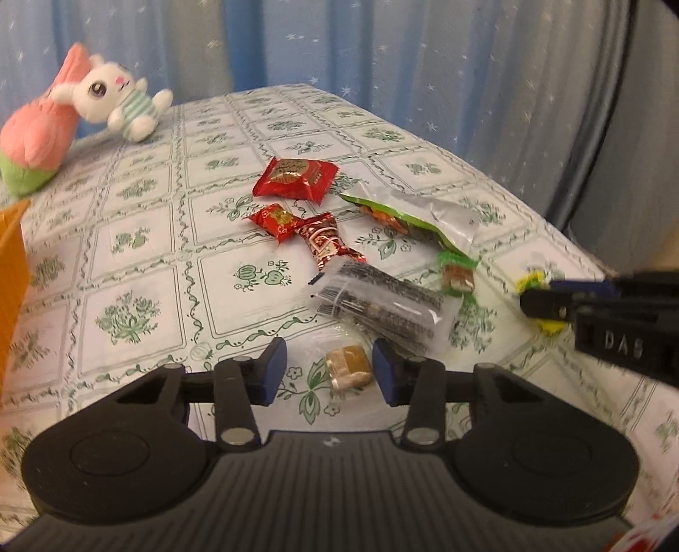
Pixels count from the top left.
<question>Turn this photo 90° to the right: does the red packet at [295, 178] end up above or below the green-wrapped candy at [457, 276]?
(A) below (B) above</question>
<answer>B</answer>
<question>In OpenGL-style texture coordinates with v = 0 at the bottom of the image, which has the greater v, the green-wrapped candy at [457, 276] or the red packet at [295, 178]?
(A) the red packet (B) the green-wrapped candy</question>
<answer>A</answer>
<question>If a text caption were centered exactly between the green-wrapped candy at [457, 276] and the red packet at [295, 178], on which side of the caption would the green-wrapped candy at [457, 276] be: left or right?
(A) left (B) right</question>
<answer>B</answer>
